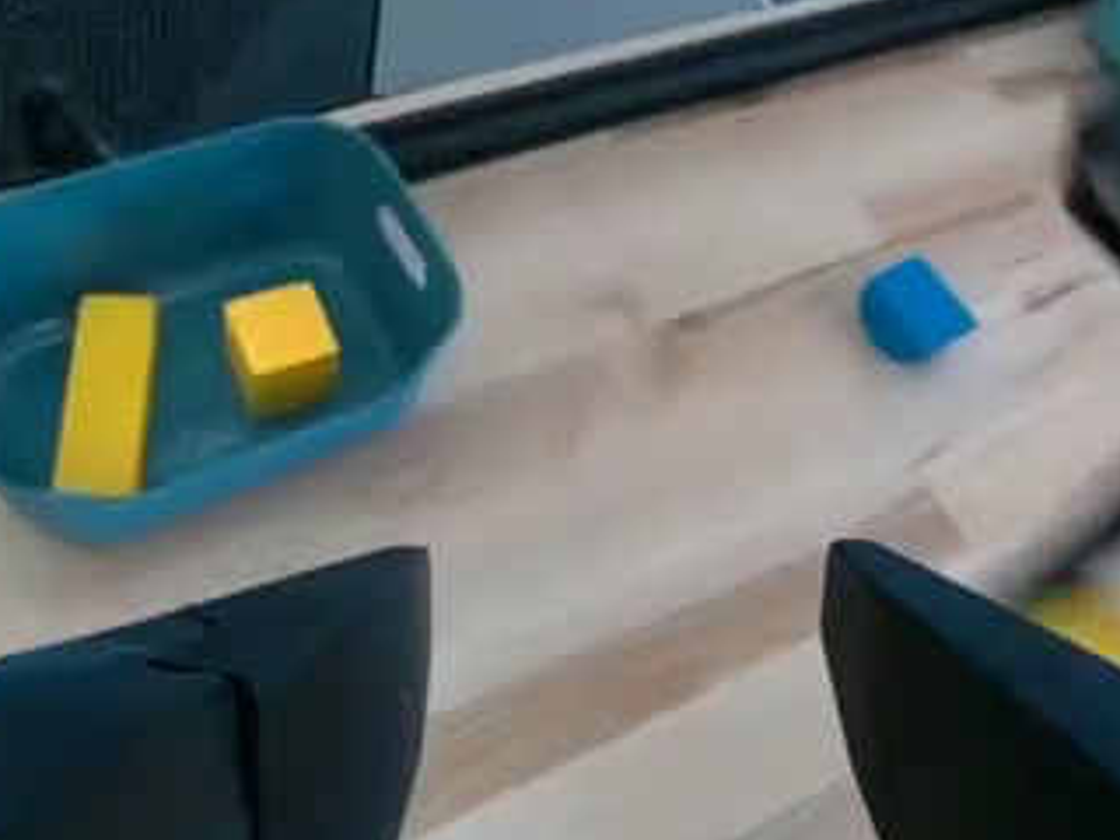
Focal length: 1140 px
How broad is the small blue block? Answer in a sentence. It measures about 4 centimeters.
How far is the small blue block at (918, 320) away from the blue tray at (267, 208)? Answer in a sentence. It's about 25 centimeters.
distance from camera to the small blue block? Answer in a sentence. Its depth is about 45 centimeters.
Depth to the blue tray at (267, 208), please. Answer in a sentence. That's 41 centimeters.
